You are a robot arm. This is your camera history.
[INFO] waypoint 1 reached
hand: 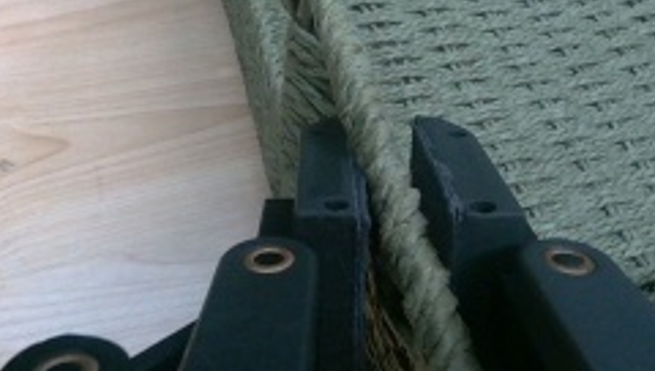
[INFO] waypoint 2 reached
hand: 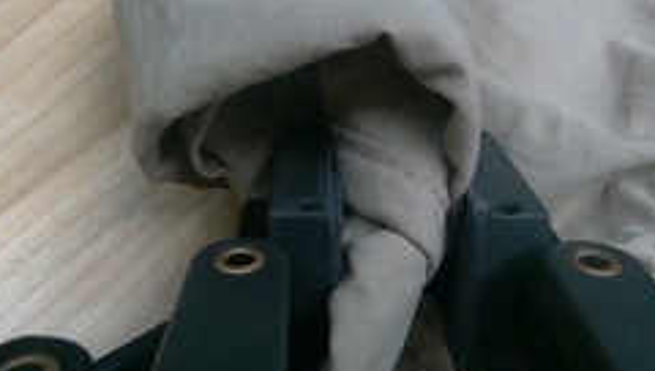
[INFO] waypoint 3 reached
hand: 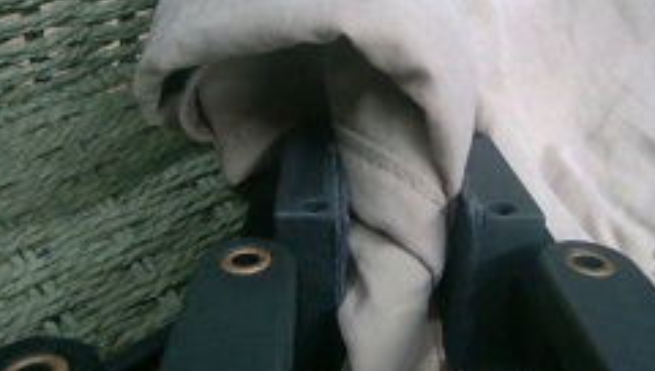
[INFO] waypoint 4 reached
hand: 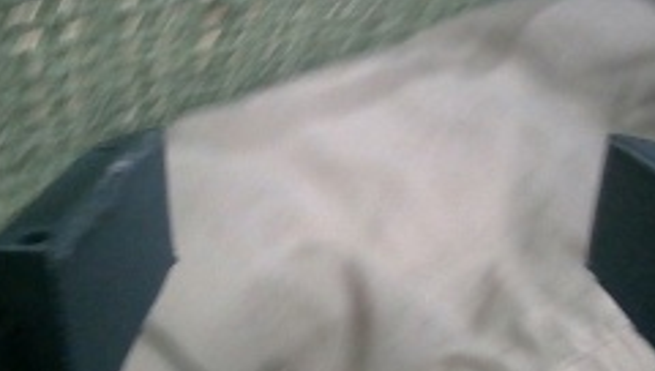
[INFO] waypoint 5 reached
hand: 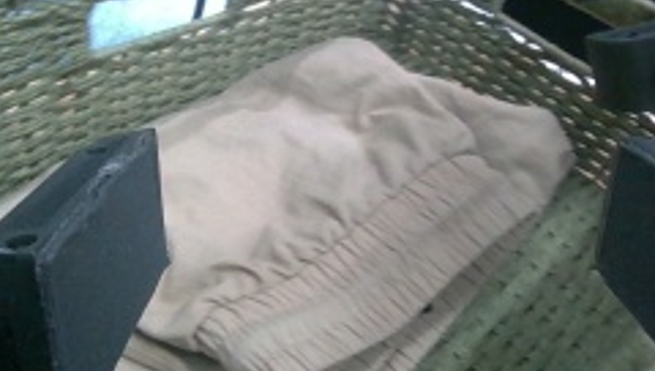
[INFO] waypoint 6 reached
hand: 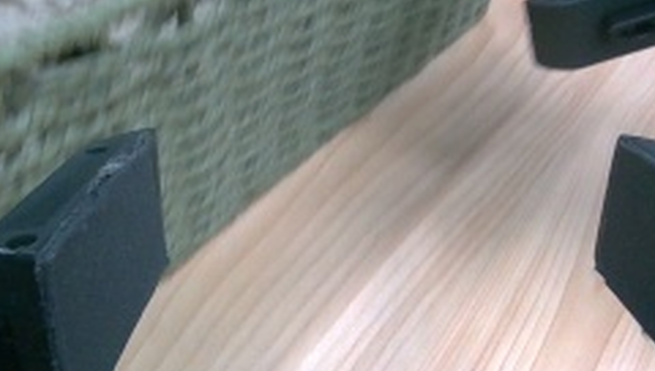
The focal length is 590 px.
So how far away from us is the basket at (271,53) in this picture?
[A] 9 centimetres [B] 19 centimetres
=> B
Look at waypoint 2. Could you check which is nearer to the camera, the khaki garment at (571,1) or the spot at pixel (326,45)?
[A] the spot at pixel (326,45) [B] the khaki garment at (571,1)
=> A
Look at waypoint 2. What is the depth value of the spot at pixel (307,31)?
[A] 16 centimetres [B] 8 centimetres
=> B
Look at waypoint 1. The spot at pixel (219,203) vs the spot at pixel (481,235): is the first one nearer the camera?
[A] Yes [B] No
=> B
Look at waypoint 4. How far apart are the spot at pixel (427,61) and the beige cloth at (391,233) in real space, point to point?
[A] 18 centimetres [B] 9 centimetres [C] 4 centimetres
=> B
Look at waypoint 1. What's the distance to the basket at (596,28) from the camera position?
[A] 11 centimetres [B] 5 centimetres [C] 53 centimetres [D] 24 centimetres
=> D
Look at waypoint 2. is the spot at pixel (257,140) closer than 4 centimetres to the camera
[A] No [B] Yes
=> A
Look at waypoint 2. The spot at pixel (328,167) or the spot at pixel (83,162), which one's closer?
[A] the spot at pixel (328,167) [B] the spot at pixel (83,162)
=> A
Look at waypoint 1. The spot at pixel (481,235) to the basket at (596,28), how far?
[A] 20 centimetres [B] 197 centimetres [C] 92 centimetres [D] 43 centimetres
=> A
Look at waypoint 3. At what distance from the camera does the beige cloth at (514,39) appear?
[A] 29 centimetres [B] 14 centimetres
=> B
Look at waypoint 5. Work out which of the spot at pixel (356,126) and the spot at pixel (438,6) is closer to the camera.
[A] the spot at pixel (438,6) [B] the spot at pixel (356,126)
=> B
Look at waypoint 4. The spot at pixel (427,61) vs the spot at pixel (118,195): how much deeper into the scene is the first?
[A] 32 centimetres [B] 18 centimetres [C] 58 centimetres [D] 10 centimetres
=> B
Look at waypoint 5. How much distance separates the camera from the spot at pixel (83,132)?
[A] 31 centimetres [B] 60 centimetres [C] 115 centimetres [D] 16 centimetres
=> A
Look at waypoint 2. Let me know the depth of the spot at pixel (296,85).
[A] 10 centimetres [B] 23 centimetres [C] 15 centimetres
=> A
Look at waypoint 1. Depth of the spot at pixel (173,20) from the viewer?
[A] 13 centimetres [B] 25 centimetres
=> B
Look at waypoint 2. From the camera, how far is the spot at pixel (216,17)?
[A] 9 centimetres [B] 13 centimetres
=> A
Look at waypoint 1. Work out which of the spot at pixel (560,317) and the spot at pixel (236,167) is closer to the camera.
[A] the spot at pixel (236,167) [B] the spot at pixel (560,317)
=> B
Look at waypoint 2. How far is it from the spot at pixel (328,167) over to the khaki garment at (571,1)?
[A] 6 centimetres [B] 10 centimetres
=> B
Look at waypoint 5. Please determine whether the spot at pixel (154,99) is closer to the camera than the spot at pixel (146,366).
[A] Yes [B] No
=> B
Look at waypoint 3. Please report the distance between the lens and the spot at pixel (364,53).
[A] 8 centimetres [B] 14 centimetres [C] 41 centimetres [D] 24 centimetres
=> A
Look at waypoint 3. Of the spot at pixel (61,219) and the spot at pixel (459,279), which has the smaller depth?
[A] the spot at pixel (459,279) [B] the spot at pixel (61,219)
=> A
